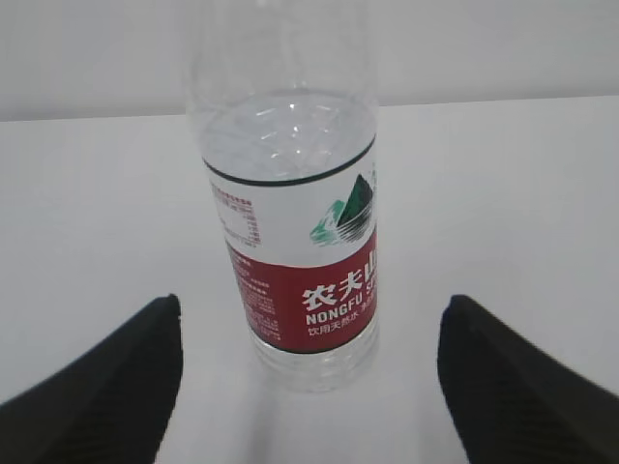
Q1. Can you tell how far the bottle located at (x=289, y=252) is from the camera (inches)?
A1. approx. 6.4 inches

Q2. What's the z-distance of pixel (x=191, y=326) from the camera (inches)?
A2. approx. 10.3 inches

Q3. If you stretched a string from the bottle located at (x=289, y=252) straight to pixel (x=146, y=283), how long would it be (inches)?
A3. approx. 6.3 inches

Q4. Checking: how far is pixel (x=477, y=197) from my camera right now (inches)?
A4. approx. 12.8 inches

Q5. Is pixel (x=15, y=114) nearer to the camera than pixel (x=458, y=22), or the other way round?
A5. pixel (x=458, y=22)

